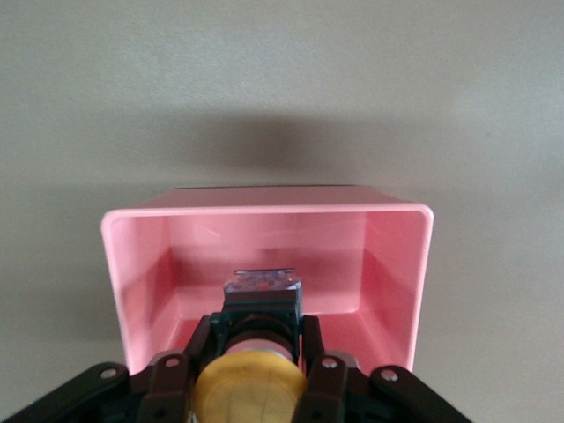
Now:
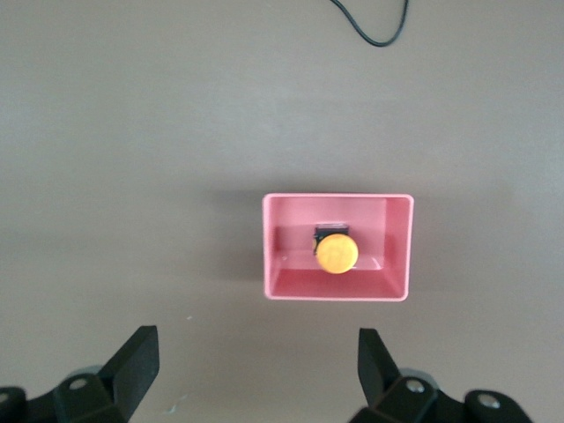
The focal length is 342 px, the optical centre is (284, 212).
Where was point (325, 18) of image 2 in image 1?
out of view
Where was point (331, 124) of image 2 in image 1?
[265, 52]
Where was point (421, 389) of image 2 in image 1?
on the gripper
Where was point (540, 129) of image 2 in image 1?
out of view
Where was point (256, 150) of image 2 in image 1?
[113, 104]
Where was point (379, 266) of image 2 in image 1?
[353, 309]
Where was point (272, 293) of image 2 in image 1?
hidden
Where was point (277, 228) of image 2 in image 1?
[168, 256]
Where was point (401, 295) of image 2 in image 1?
hidden
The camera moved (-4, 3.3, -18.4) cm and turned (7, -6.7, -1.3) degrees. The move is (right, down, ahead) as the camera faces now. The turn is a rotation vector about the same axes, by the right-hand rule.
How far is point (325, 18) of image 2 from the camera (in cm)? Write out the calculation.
Same point in image 1: out of view, so can't triangulate
Depth ≈ 36.6 cm
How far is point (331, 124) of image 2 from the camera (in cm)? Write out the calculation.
Same point in image 1: (265, 52)
Lens distortion: small
Corrected for the turn = (265, 52) rotated by (-7, 6.7, 1.3) degrees = (308, 100)
Disparity in y = 100 − 124 = -24 px
Pixels from centre = 100 − 212 = -112 px
Depth = (focal length × move down − pixels from centre × move ahead) ÷ disparity = (342 × 3.3 − (-112) × (-18.4)) ÷ (-24) = (1128.6 − 2060.8) ÷ (-24) = -932.2 ÷ (-24) = 38.8 cm
